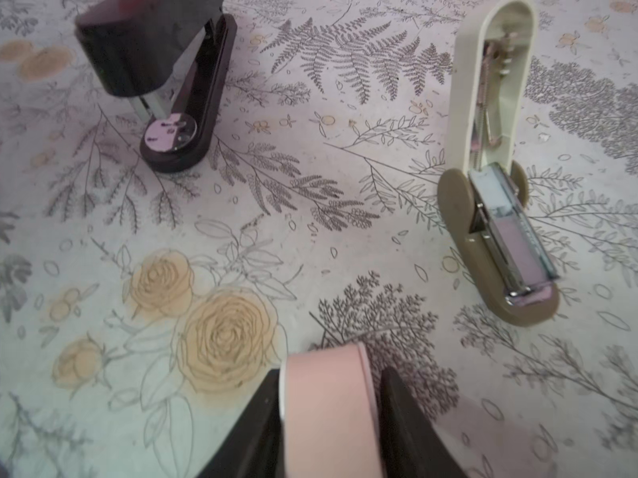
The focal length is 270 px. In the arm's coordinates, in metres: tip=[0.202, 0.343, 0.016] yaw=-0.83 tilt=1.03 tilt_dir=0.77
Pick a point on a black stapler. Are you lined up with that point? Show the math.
Black stapler: pixel (135, 35)
Where the gripper would land if lowered straight down: (328, 384)
Offset right in the picture ≈ -0.077 m
Offset up in the picture ≈ 0.114 m
Picture right, in the arm's axes = (cos(yaw), sin(yaw)) = (cos(-0.83), sin(-0.83)) = (0.675, -0.738)
Picture up, in the arm's axes = (-sin(yaw), cos(yaw)) = (0.738, 0.675)
Move = offset right × picture right + offset up × picture up = -0.077 × (0.675, -0.738) + 0.114 × (0.738, 0.675) = (0.032, 0.134) m
New position = tip + move = (0.202, 0.343) + (0.032, 0.134) = (0.234, 0.477) m
Distance to move = √(0.032² + 0.134²) = 0.138 m
Lined up (within 0.02 m)? 0.138 ≥ 0.02, so no
